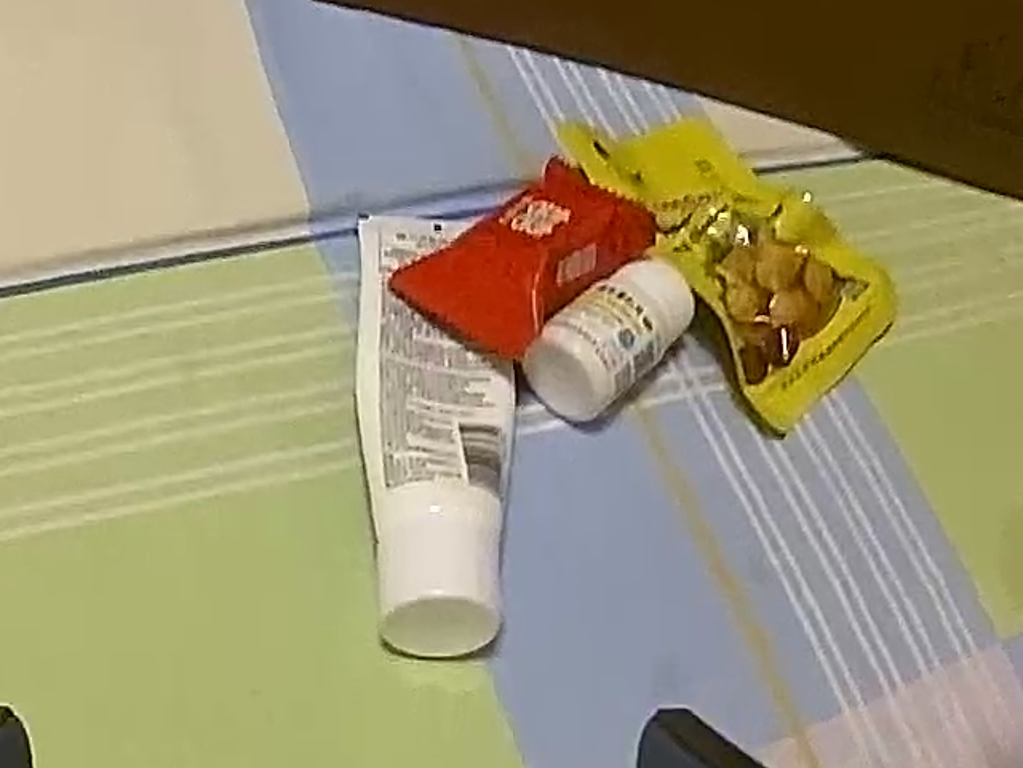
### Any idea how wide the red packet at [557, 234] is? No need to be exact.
3 cm

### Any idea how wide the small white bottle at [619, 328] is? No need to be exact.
3 cm

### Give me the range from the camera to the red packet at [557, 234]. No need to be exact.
31 cm

